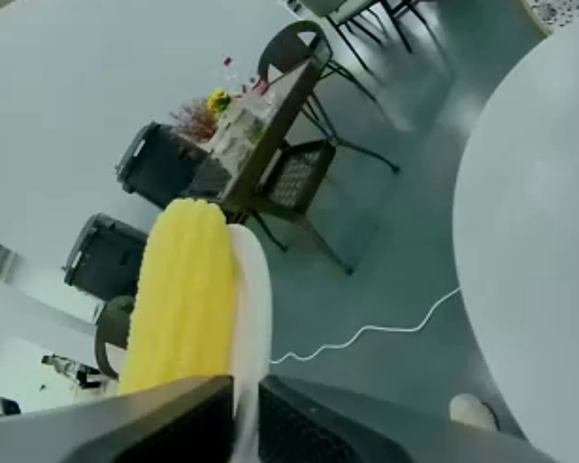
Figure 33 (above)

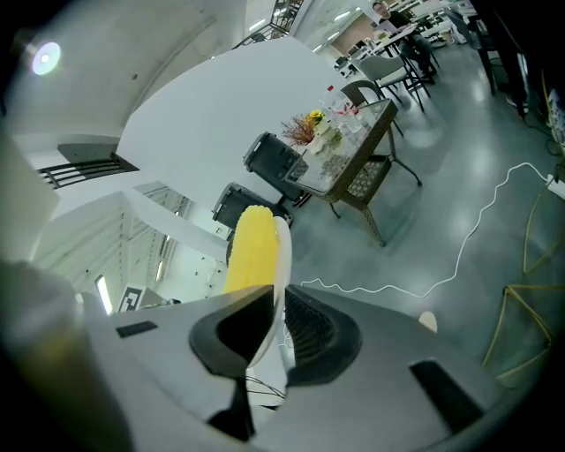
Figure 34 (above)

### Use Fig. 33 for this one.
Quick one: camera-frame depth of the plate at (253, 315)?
0.11 metres

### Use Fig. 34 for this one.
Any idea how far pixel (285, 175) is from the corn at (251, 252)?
1.73 metres

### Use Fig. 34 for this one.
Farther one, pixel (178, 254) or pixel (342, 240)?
pixel (178, 254)

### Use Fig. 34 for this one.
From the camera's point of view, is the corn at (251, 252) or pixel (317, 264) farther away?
pixel (317, 264)

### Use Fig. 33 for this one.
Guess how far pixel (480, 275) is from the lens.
0.24 metres

